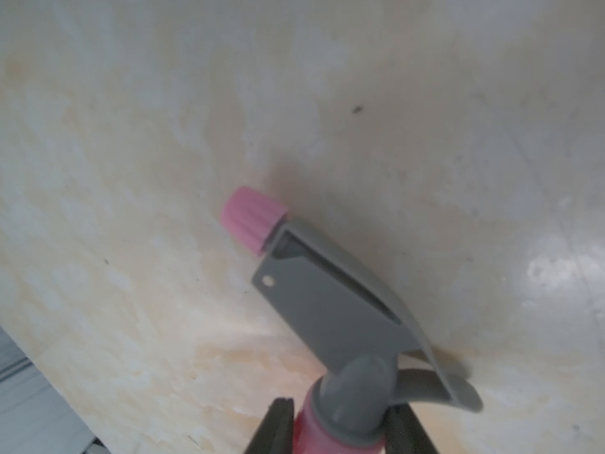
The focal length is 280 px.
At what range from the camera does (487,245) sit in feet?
0.210

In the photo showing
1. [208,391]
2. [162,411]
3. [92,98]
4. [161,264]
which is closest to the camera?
[92,98]

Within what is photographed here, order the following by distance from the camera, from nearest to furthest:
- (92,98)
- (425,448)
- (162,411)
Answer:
(425,448), (92,98), (162,411)

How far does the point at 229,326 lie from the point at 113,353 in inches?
4.77

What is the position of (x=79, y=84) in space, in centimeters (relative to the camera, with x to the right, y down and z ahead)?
(-7.2, -4.3, 10.1)

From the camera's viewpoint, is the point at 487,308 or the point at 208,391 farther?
the point at 208,391

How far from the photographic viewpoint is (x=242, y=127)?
81mm

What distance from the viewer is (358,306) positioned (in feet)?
0.243

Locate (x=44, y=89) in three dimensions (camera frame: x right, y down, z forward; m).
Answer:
(-0.089, -0.045, 0.109)

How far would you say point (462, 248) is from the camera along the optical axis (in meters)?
0.067

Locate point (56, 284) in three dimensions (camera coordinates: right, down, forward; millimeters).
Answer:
(-145, 33, 178)

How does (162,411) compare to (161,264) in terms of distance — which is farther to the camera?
(162,411)

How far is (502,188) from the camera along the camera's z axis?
0.058m

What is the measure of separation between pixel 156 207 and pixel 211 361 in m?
0.079

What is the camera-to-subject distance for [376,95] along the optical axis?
6.2 cm

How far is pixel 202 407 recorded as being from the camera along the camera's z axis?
0.172 m

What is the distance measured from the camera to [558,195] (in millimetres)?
54

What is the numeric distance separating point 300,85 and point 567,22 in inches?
2.03

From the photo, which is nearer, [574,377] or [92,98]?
[574,377]

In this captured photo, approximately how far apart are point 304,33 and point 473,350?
0.092 meters

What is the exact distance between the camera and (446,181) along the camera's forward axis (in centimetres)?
6.3

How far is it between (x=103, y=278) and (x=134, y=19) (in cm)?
11.9
